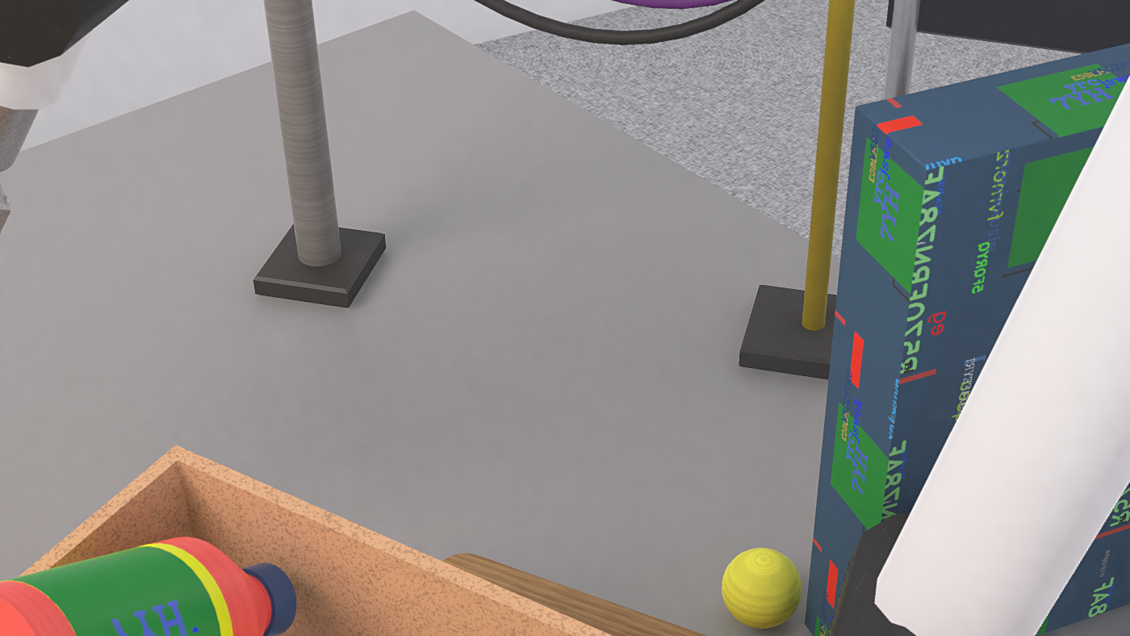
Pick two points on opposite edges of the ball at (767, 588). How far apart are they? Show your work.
True size: about 3.9 cm
Edge pixels: (721, 588), (801, 588)
Size in pixels = 801 - 721 = 80 px
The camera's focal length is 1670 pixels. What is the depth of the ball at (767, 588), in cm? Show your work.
Depth = focal length * true size / size in pixels = 1670 * 3.9 / 80 = 81.4 cm
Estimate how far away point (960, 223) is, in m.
0.647
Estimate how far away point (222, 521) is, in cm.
69.8
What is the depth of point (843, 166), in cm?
293.9
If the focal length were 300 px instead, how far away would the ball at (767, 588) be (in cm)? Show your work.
Depth = focal length * true size / size in pixels = 300 * 3.9 / 80 = 14.6 cm
